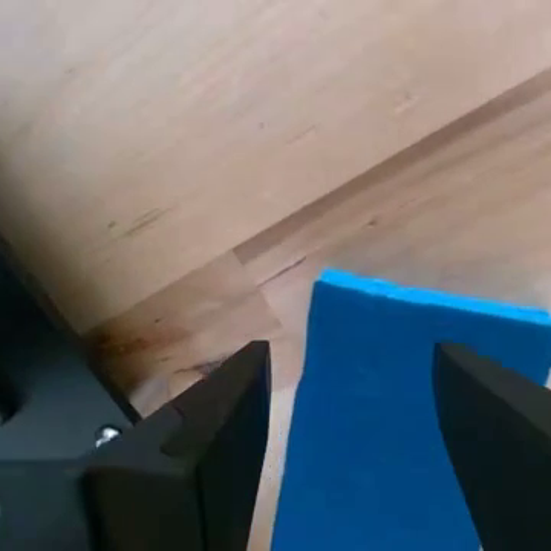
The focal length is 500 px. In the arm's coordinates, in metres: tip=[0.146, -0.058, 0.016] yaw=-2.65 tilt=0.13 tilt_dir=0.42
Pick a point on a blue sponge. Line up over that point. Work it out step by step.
Blue sponge: pixel (372, 496)
Where the gripper would land: (359, 333)
Offset right in the picture: about 0.005 m
Offset up in the picture: about -0.050 m
Picture right, in the arm's axes = (cos(yaw), sin(yaw)) = (cos(-2.65), sin(-2.65)) = (-0.882, -0.472)
Picture up, in the arm's axes = (-sin(yaw), cos(yaw)) = (0.472, -0.882)
Move = offset right * picture right + offset up * picture up = 0.005 * (-0.882, -0.472) + (-0.050) * (0.472, -0.882) = (-0.028, 0.042) m
Target = tip + move = (0.146, -0.058) + (-0.028, 0.042) = (0.118, -0.016) m
Length of the move = sqrt((-0.028)^2 + 0.042^2) = 0.050 m
Lined up already (within 0.02 m)? 0.050 >= 0.02, so no
